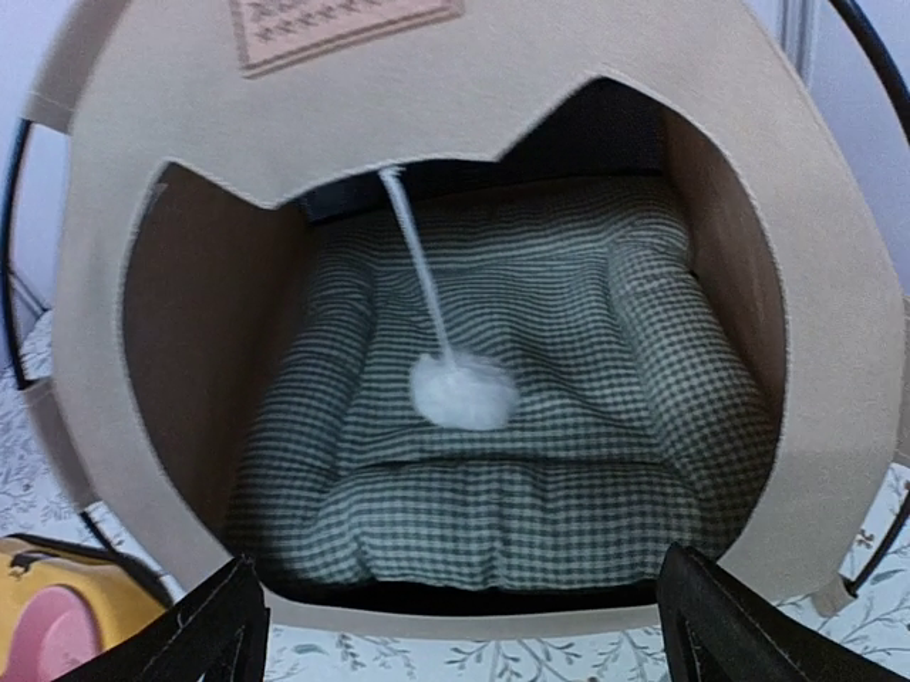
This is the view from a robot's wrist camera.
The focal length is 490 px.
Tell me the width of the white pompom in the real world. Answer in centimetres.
3 centimetres
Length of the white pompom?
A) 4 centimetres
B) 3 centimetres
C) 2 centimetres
A)
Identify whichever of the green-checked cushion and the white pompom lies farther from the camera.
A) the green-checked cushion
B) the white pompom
A)
